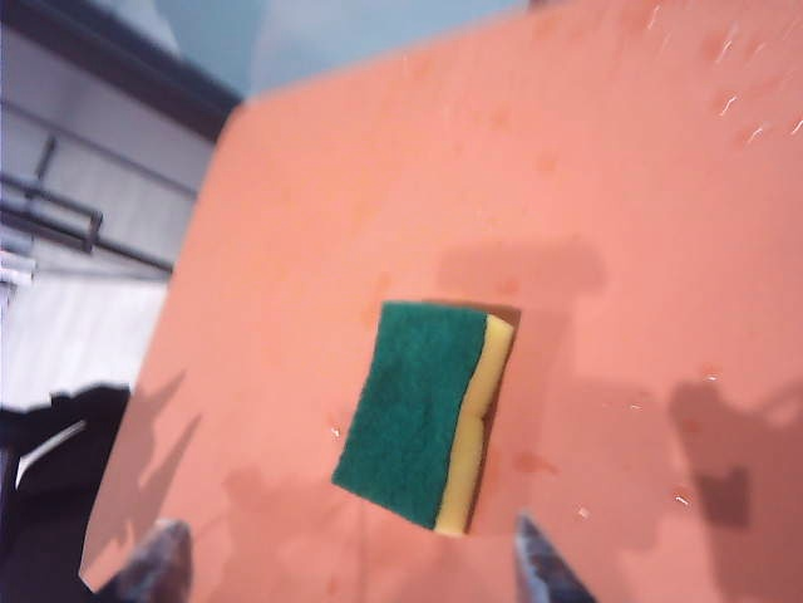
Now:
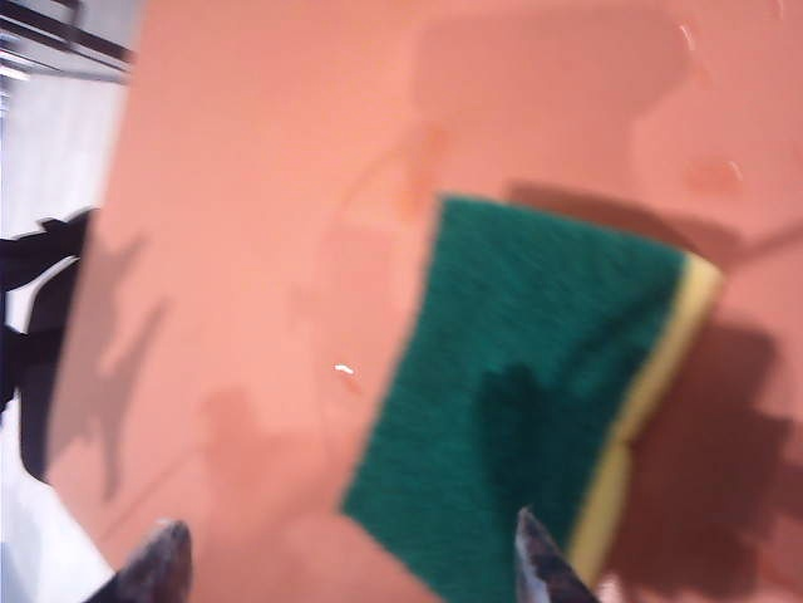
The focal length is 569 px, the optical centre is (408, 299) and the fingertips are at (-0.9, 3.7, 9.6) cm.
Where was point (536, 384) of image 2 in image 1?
[431, 387]
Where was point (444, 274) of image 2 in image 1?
[386, 341]
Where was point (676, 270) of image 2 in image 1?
[485, 322]
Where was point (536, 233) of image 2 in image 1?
[426, 314]
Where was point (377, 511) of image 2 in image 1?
[352, 474]
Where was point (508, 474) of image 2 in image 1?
[420, 434]
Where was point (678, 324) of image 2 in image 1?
[490, 348]
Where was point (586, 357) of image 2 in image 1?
[452, 370]
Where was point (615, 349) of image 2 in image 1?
[463, 363]
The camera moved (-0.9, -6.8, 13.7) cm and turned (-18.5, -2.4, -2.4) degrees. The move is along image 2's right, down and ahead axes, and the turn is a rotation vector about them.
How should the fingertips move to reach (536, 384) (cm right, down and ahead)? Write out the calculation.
In image 1: (431, 387)
Lens distortion: small
Without the rotation = (431, 387) rotated by (18.5, 2.4, 2.4) degrees = (455, 203)
Shift in y = 203 - 384 = -181 px
Pixels from centre = 203 - 299 = -96 px
Depth = (focal length * move down - pixels from centre * move ahead) / shift = (569 * (-6.8) - (-96) * 13.7) / (-181) = (-3869.2 - (-1315.2)) / (-181) = -2554 / (-181) = 14.1 cm
Right of the camera = (x - centre x) * depth / focal length = (536 - 408) * 14.1 / 569 = 3.2 cm
Down from the camera = (y - centre y) * depth / focal length = (384 - 299) * 14.1 / 569 = 2.1 cm
Offset = (right, down, depth) - fingertips = (3.2, 2.1, 14.1) - (-0.9, 3.7, 9.6) = (4.1, -1.6, 4.5) cm
Would closing now pinch that exact spot? no
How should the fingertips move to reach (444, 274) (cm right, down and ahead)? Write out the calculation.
In image 1: (386, 341)
Lens distortion: small
Without the rotation = (386, 341) rotated by (18.5, 2.4, 2.4) degrees = (412, 154)
Shift in y = 154 - 274 = -120 px
Pixels from centre = 154 - 299 = -145 px
Depth = (focal length * move down - pixels from centre * move ahead) / shift = (569 * (-6.8) - (-145) * 13.7) / (-120) = (-3869.2 - (-1986.5)) / (-120) = -1882.7 / (-120) = 15.7 cm
Right of the camera = (x - centre x) * depth / focal length = (444 - 408) * 15.7 / 569 = 1.0 cm
Down from the camera = (y - centre y) * depth / focal length = (274 - 299) * 15.7 / 569 = -0.7 cm
Offset = (right, down, depth) - fingertips = (1.0, -0.7, 15.7) - (-0.9, 3.7, 9.6) = (1.9, -4.4, 6.1) cm
Would closing now pinch that exact spot? no
